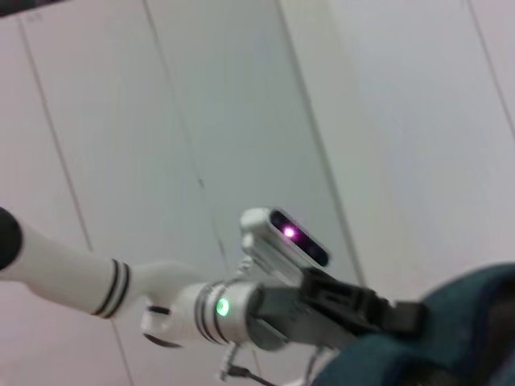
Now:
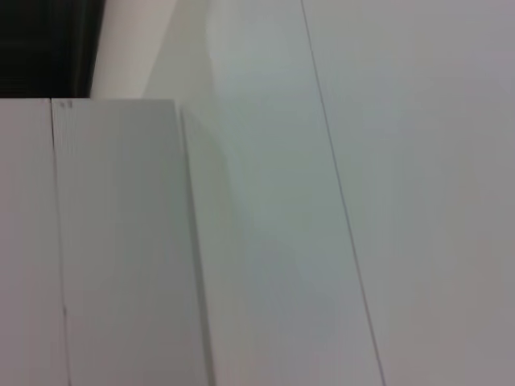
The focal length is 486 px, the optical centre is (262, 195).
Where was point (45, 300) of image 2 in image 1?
[185, 173]
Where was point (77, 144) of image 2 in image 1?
[178, 22]
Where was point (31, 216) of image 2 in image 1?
[155, 101]
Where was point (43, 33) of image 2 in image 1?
out of view
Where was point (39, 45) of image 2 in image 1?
out of view
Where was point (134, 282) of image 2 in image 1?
[258, 147]
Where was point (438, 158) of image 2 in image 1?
out of view
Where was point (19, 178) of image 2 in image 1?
[135, 66]
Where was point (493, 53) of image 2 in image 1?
out of view
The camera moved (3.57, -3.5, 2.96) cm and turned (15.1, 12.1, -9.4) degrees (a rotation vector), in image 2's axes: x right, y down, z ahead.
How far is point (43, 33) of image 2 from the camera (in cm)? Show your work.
Same point in image 1: out of view, so can't triangulate
Estimated depth ≈ 439.2 cm
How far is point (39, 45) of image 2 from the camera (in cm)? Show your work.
Same point in image 1: out of view, so can't triangulate
Estimated depth ≈ 447.2 cm
